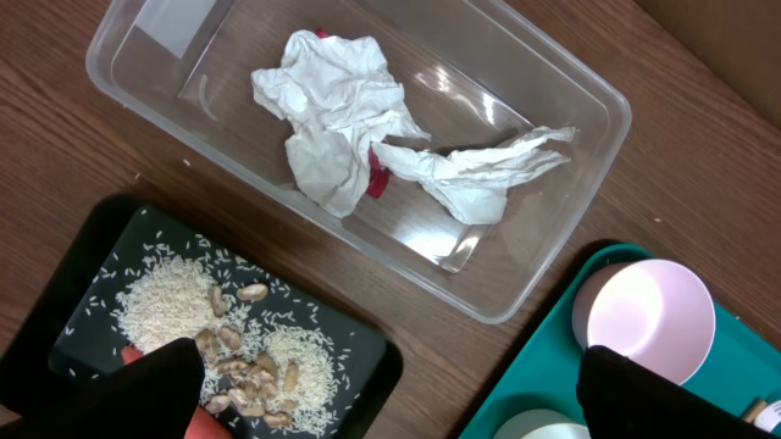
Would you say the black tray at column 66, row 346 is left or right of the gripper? left
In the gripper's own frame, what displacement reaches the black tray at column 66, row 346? left 10.8 inches, down 6.6 inches, forward 7.0 inches
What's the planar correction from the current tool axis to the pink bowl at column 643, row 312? right 9.6 inches, down 6.9 inches
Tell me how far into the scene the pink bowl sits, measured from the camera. around 15.0 inches
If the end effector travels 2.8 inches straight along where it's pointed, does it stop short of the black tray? yes
